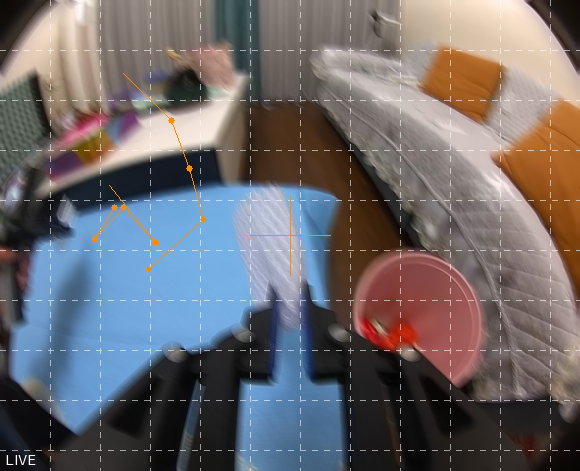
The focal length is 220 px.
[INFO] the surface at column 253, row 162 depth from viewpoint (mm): 1085
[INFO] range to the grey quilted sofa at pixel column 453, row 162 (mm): 403
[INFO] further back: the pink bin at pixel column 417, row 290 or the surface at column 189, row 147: pink bin at pixel column 417, row 290
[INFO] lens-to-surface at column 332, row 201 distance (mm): 508
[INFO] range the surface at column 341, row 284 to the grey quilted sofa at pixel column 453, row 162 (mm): 459
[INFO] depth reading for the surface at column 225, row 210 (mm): 368
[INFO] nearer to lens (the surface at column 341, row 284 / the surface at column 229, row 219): surface at column 229, row 219
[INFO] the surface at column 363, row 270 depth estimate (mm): 669
